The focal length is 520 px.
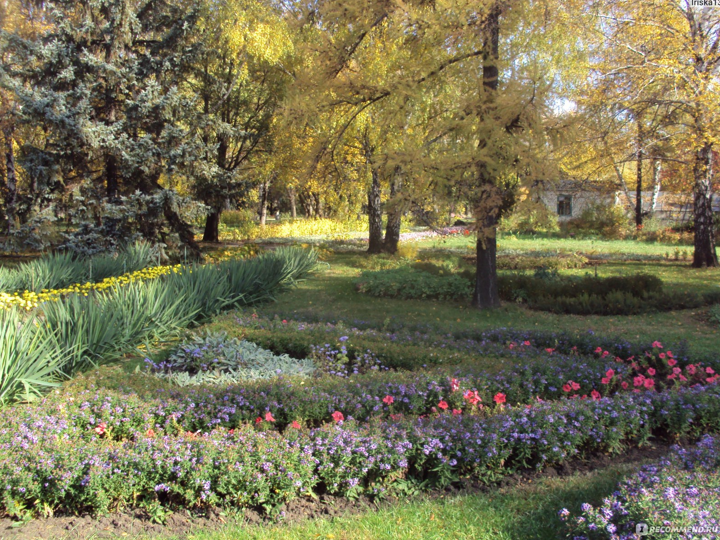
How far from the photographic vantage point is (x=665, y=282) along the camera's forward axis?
11327mm

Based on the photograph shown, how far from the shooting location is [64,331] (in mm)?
4950

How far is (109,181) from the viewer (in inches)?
574

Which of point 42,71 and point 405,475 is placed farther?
point 42,71

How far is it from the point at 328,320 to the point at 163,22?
12.3 meters

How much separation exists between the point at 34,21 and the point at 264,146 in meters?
11.4

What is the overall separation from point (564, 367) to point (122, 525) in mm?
3751

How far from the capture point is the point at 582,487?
3078 mm

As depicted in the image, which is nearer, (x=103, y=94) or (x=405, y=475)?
(x=405, y=475)

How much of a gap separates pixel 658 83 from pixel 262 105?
39.5ft

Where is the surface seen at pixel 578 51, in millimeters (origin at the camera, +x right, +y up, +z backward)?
(4802, 4812, -11354)

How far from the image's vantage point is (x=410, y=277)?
10061 millimetres

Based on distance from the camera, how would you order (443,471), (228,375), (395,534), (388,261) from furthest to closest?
(388,261)
(228,375)
(443,471)
(395,534)

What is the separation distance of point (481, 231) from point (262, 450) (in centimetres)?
565

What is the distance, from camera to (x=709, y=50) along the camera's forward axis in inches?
500

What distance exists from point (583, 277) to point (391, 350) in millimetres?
5809

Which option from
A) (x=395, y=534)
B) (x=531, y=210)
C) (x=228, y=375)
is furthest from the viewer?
(x=531, y=210)

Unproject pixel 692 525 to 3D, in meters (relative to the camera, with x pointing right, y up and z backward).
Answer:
(1.42, -1.09, -2.20)

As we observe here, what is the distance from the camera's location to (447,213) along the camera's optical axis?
8.24 metres

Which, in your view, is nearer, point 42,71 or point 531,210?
point 531,210

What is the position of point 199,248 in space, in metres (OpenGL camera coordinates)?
(-4.43, 0.59, -14.32)

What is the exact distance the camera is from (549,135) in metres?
7.53

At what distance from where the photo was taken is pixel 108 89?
1414cm
